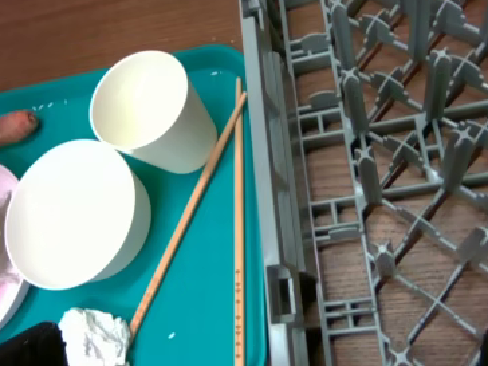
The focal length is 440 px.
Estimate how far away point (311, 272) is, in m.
0.294
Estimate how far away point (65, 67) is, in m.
0.457
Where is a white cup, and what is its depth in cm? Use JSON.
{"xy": [150, 119], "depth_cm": 34.7}
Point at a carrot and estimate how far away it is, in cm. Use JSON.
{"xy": [8, 130], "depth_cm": 41.5}
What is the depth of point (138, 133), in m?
0.342
